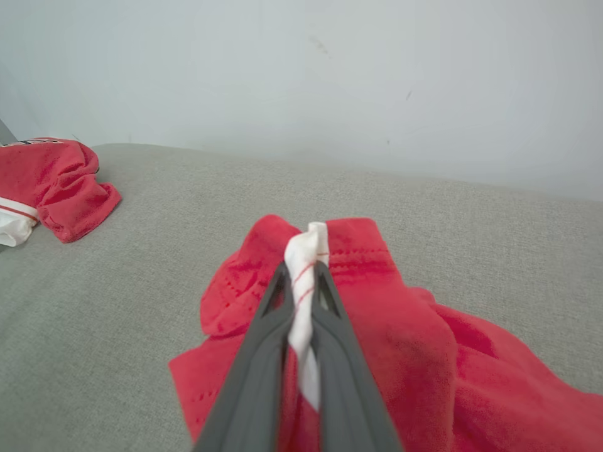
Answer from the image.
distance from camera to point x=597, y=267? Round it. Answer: Around 24 centimetres.
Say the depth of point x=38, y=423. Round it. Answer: Around 22 centimetres.
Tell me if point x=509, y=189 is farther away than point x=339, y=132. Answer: No.
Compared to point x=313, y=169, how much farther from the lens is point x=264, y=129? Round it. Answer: Around 30 centimetres.
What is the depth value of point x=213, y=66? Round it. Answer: Around 62 centimetres.
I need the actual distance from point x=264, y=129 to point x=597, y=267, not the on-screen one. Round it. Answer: Around 60 centimetres.
